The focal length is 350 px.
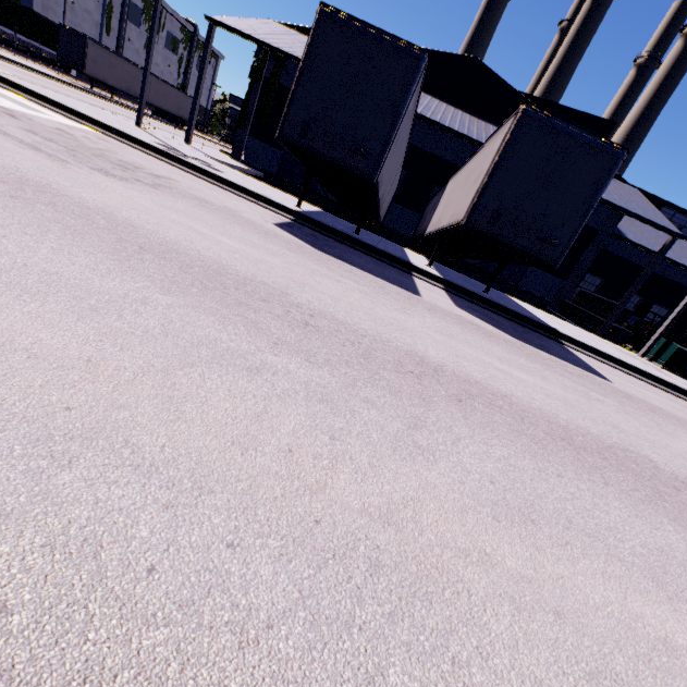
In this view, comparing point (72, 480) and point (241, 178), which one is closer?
point (72, 480)

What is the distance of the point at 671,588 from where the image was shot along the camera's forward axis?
2.26 meters

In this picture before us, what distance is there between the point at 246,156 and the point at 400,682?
26.9 meters

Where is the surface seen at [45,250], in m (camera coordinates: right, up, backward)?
(-2.42, 0.75, -2.83)

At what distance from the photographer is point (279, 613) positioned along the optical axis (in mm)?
1232

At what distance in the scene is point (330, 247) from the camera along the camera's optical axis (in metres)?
8.93

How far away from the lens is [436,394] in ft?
11.4

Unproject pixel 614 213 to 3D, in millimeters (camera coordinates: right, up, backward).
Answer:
(16532, 7896, -21268)

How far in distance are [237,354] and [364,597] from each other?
1.78 meters

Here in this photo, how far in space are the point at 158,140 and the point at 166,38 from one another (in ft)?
228

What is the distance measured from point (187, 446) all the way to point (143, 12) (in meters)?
79.5

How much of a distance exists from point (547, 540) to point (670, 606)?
780mm

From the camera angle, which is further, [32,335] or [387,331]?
[387,331]

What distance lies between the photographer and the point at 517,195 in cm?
830

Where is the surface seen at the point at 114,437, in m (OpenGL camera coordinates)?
(-1.04, -0.43, -1.58)

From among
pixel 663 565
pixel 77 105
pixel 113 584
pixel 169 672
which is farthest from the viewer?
pixel 77 105

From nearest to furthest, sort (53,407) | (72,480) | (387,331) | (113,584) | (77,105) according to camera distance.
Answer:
(113,584) → (72,480) → (53,407) → (387,331) → (77,105)

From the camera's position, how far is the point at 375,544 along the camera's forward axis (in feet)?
5.39

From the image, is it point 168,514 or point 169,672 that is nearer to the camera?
point 169,672

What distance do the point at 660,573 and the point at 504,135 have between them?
8.80 metres

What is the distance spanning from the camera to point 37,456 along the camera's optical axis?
4.49 feet

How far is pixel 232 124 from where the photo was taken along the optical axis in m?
65.2

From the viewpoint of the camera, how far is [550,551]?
2101 millimetres
